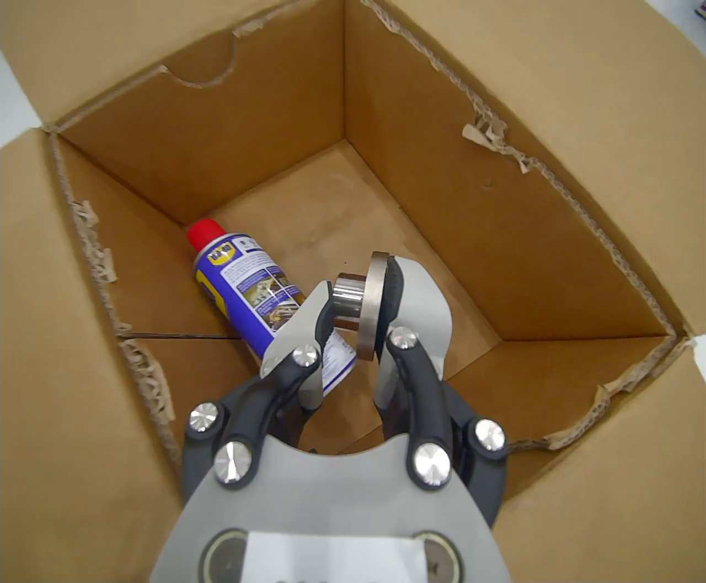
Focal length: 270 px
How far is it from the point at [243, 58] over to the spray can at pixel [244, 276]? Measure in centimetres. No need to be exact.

Just about 16 centimetres.

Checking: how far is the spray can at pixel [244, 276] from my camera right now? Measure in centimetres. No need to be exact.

Depth: 21 centimetres.

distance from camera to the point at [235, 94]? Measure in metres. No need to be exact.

Estimated at 0.20 metres.

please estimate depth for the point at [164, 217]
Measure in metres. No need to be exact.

Close to 0.24 metres.

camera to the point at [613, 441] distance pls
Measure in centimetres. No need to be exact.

The point at [613, 441] sits about 10 centimetres away.

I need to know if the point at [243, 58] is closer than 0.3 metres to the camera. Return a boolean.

true

